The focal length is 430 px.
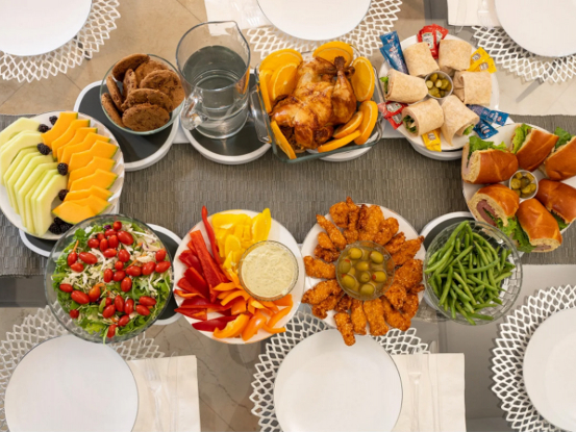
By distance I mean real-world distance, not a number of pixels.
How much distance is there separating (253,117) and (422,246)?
65 cm

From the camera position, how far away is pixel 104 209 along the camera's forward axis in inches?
48.5

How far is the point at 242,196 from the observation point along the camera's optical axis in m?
1.38

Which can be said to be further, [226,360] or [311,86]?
[226,360]

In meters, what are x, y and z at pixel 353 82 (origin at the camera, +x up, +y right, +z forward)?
(0.38, 0.19, 1.21)

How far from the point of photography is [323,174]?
1414 millimetres

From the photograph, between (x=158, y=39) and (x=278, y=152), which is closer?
(x=278, y=152)

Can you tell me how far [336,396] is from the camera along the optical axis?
1.34 m

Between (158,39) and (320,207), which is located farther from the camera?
(158,39)

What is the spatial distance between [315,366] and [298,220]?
1.52 ft

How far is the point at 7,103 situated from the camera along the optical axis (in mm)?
1544

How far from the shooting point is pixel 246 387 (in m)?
1.43

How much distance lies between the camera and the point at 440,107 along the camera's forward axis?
1.30 metres

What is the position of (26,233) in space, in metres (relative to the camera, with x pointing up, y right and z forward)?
(-0.05, -0.78, 1.28)

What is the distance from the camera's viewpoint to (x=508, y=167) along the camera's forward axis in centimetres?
125

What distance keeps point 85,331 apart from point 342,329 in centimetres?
71

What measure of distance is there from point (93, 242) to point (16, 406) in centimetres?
58

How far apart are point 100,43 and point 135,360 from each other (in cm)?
110

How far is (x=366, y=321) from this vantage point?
49.0 inches

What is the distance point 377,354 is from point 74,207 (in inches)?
39.0

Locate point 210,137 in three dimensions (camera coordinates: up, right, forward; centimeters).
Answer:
(25, -24, 135)
